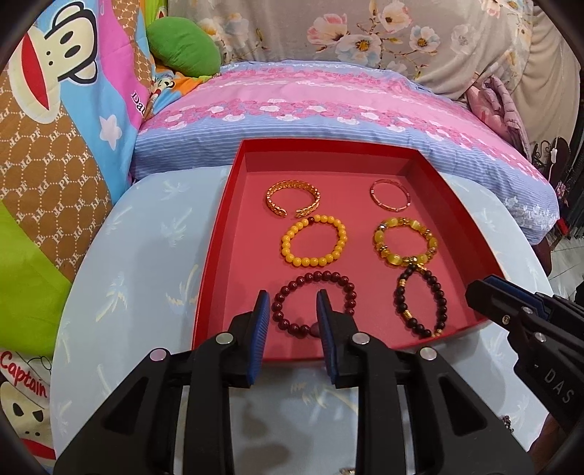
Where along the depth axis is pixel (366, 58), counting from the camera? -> 78.0 cm
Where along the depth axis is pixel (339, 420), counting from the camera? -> 11.3 cm
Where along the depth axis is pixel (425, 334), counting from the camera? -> 14.7 cm
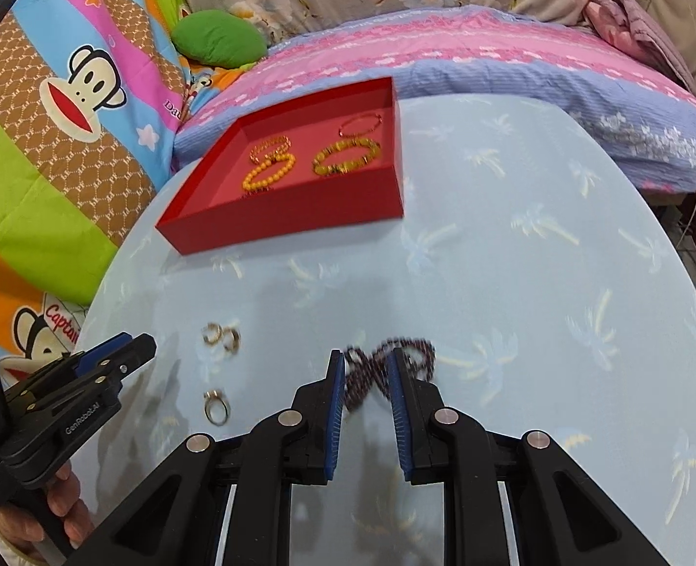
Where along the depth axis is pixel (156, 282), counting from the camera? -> 29.0 cm
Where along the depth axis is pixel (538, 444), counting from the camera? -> 5.9 cm
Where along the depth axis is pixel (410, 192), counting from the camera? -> 24.6 cm
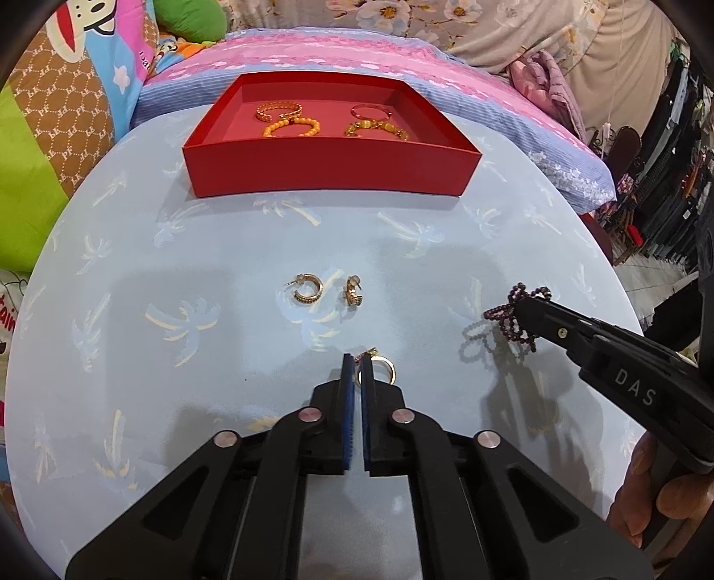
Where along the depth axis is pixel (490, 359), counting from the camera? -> 15.5 cm
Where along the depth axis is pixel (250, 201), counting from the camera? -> 19.4 cm
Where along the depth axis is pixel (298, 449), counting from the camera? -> 6.4 cm
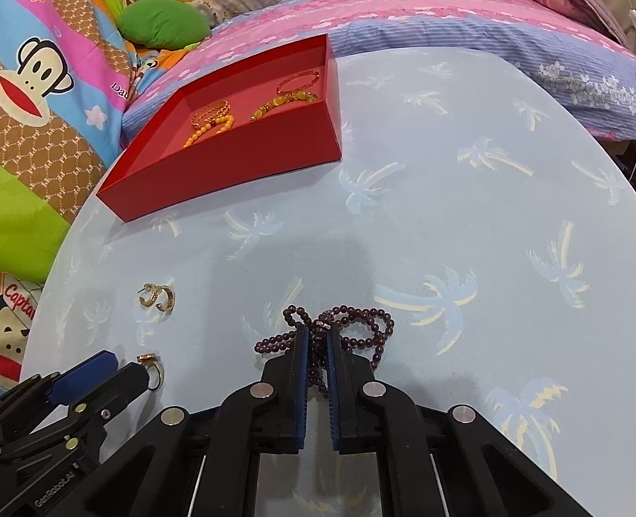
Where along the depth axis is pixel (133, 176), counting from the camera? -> 20.7 cm
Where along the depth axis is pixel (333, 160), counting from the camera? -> 20.3 cm
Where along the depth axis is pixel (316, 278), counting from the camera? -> 15.6 cm
